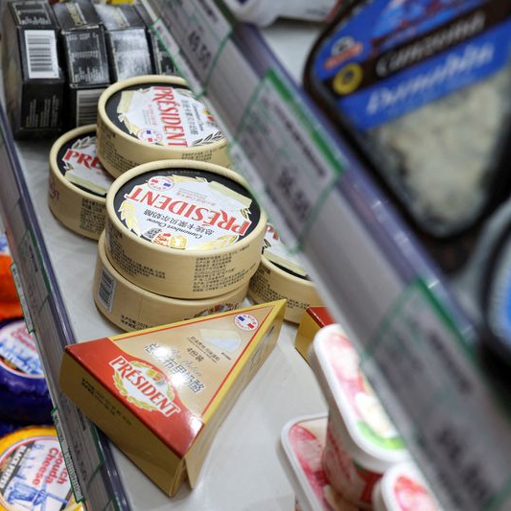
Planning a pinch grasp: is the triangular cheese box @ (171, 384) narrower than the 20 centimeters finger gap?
Yep
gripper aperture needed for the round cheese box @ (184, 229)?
11.2 centimeters
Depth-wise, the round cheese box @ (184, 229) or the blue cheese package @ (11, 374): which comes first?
The round cheese box
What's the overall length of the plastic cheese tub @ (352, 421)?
11.0 centimeters
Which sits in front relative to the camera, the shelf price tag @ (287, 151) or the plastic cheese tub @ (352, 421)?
The shelf price tag
